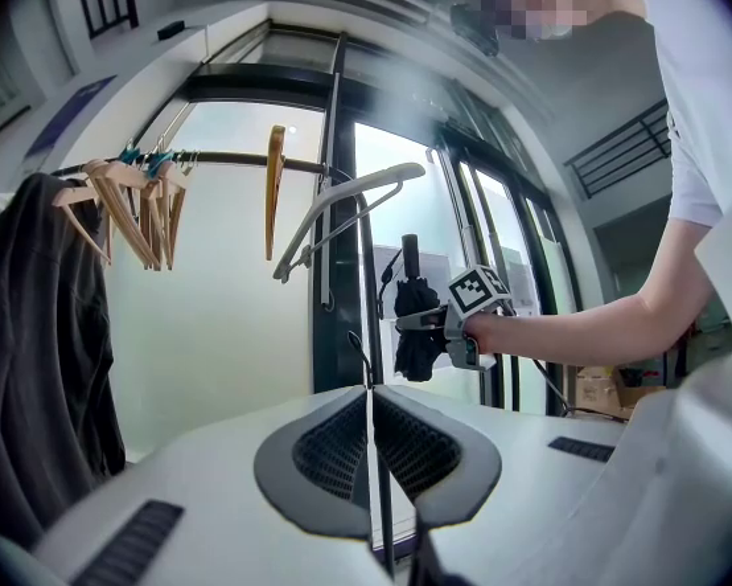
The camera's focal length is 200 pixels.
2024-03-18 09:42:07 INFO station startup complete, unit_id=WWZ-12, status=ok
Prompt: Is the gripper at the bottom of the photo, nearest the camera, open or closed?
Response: It looks closed, with its two dark pads meeting in the middle.

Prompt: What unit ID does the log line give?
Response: The log line gives the unit ID as WWZ-12.

Prompt: Out of the surface at x=325, y=377 and the umbrella @ x=411, y=337, which one is the farther away? Answer in a sentence.
Response: As for the surface at x=325, y=377 and the umbrella @ x=411, y=337, the farther away is the surface at x=325, y=377.

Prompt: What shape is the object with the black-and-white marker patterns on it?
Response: A cube

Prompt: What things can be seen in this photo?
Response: There are clothes hangers on a rail, dark clothing, a folded black umbrella, a person's arm, a hand-held device with black-and-white markers, glass windows and doors, and a cardboard box.

